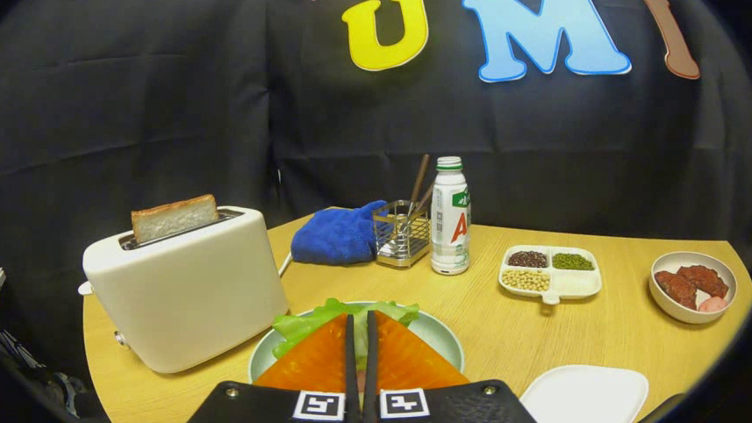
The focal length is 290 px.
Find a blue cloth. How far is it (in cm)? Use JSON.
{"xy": [333, 240], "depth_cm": 51.7}
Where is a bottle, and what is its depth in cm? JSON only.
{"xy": [450, 210], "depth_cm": 41.3}
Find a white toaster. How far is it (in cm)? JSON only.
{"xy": [185, 286], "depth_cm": 23.4}
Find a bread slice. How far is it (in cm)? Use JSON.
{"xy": [162, 220], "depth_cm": 27.2}
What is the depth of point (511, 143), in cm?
56.6
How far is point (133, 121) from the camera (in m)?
0.727
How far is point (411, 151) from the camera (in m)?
0.734
